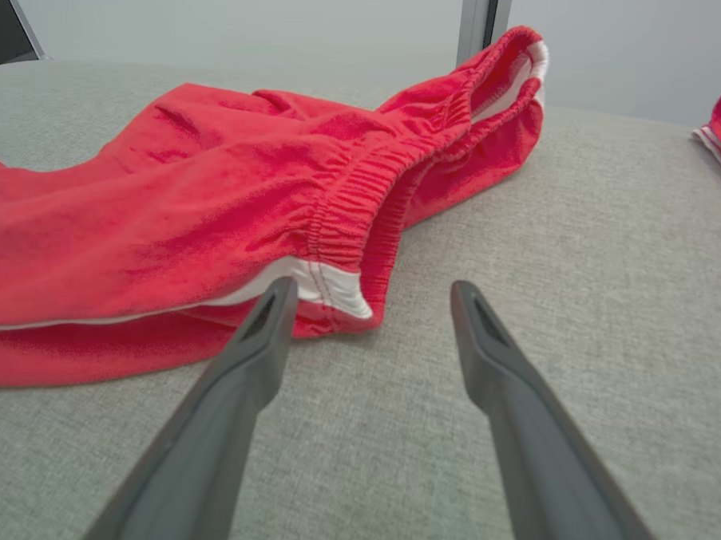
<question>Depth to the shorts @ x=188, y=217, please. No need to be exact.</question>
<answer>122 mm</answer>
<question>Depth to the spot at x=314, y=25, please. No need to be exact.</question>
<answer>641 mm</answer>
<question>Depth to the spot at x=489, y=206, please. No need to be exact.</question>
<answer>205 mm</answer>
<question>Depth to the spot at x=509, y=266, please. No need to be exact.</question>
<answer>174 mm</answer>
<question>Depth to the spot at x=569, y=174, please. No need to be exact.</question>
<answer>228 mm</answer>
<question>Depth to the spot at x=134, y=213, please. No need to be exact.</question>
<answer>138 mm</answer>
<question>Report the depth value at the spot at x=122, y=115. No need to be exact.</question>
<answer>310 mm</answer>
